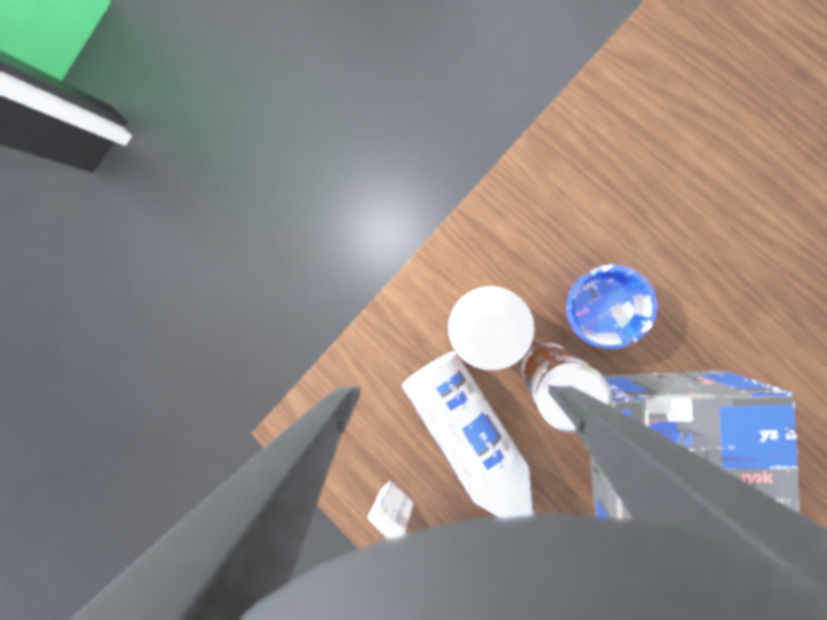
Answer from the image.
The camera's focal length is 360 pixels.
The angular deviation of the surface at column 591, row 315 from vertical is 90 deg.
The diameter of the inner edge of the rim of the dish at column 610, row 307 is 7.5 centimetres.
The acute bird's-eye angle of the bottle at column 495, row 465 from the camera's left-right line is 57 deg.
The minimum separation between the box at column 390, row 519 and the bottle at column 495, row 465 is 8.0 centimetres.
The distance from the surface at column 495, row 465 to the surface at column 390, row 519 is 13.1 centimetres.
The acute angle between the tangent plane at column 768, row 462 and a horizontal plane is 0 deg.
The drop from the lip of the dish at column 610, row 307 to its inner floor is 2.1 centimetres.
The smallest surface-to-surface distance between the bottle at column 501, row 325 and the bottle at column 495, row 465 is 1.7 centimetres.
